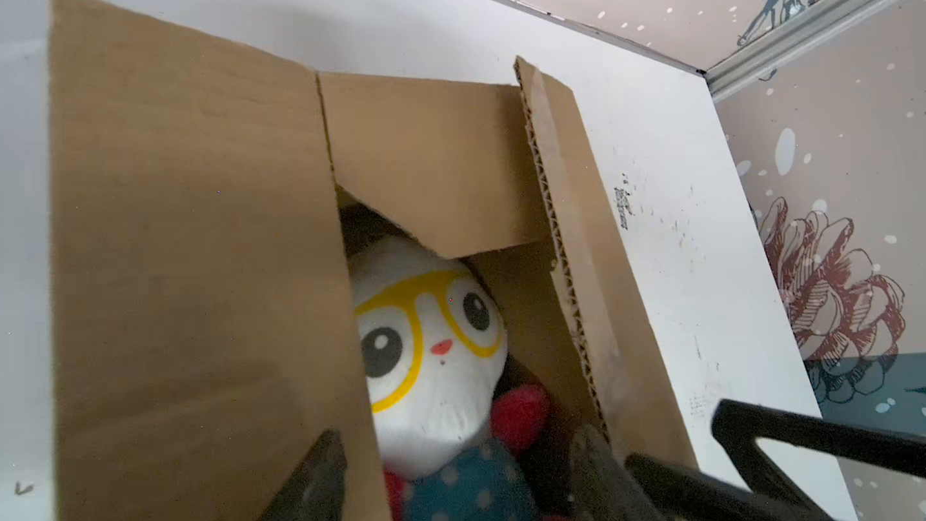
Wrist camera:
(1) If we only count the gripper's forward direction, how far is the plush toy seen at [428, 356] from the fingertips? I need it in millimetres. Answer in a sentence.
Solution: The plush toy seen at [428, 356] lies ahead of the gripper tips, along the gripper axis, by 81 mm.
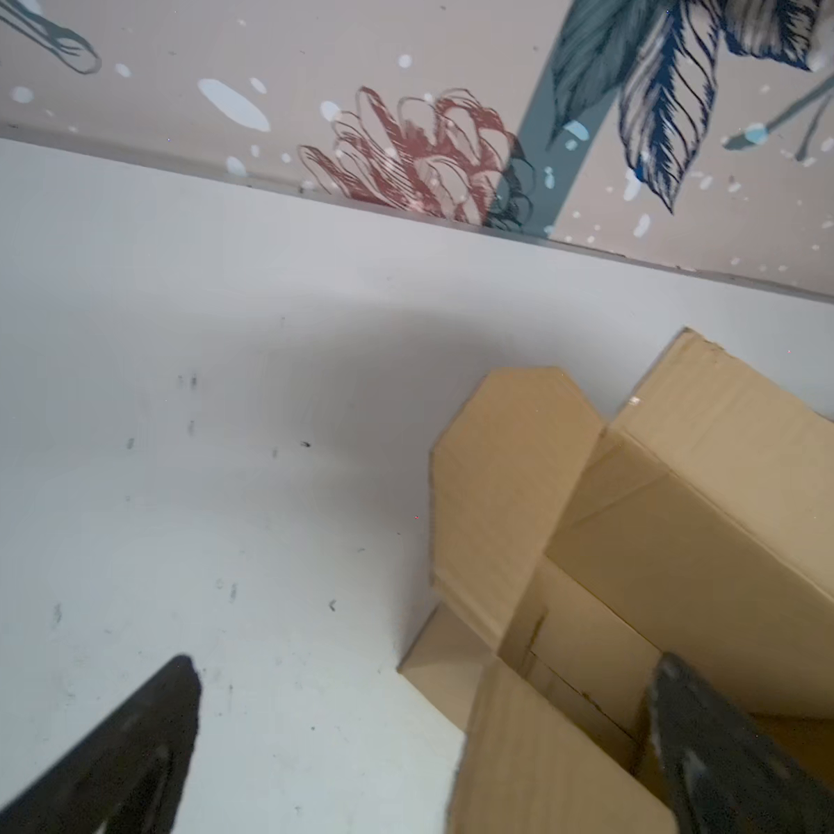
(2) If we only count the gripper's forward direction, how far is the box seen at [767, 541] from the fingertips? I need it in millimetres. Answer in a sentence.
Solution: The box seen at [767, 541] lies ahead of the gripper tips, along the gripper axis, by 118 mm.
